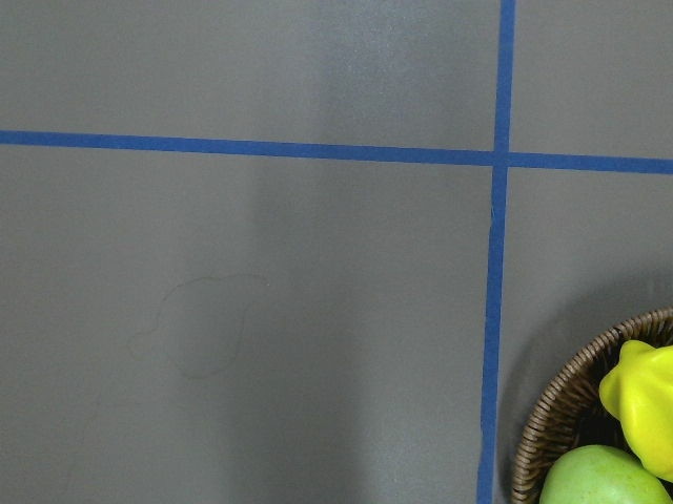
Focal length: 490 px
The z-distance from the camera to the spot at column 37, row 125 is 0.354m.
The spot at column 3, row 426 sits 0.345m from the camera.
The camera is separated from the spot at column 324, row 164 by 0.339m.
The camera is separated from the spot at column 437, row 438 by 0.326m.
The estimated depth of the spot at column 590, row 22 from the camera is 0.331m.
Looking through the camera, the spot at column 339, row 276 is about 0.335m away.
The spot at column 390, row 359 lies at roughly 0.331m from the camera.
